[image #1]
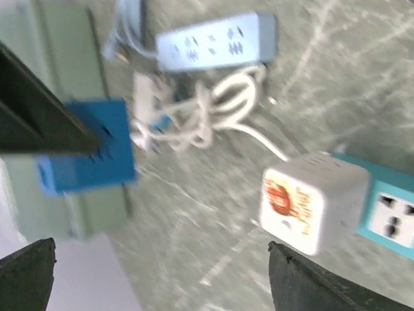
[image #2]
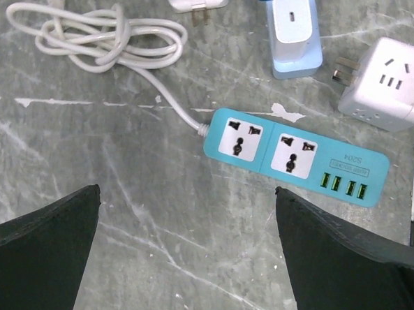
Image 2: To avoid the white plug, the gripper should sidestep left.
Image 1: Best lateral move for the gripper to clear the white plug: left.
